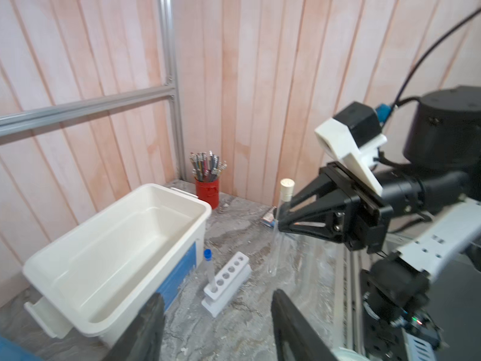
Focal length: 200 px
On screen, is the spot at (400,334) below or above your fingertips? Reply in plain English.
The spot at (400,334) appears below the fingertips in the picture.
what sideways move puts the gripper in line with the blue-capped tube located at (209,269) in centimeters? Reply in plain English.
1.2 centimeters to the left, roughly.
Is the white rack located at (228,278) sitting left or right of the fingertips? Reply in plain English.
That's right.
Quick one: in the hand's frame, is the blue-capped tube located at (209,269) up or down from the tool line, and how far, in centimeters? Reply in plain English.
It's 24.1 centimeters down in the gripper's frame.
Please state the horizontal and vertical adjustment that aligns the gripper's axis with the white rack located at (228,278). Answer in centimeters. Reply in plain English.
You'd move 3.1 centimeters to the right and 31.5 centimeters down.
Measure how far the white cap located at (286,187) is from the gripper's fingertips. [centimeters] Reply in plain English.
Approximately 16.6 centimeters.
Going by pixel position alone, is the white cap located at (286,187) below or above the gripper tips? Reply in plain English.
In the picture, the white cap located at (286,187) is above the gripper tips.
